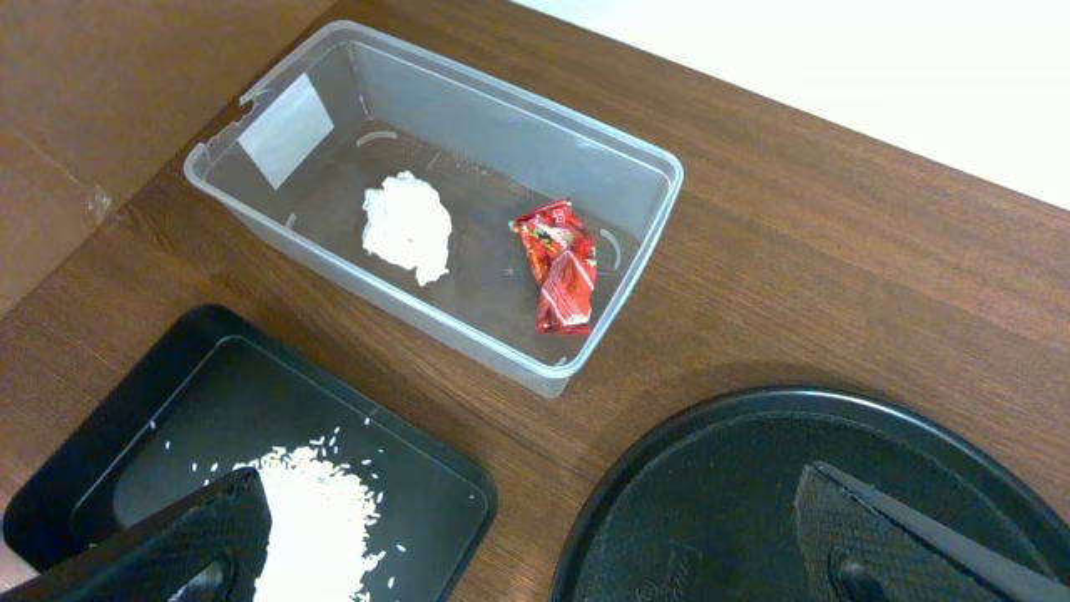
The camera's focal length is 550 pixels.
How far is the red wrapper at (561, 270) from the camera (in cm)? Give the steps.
Physical span ~ 10.8 cm
Edges: (545, 206), (578, 333)
Span in the image = sqrt((578 - 545)**2 + (333 - 206)**2) = 131 px
Depth = focal length * physical span / span in the image = 550 * 10.8 / 131 = 45.3 cm
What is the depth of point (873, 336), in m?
0.429
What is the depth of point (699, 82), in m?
0.548
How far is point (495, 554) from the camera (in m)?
0.362
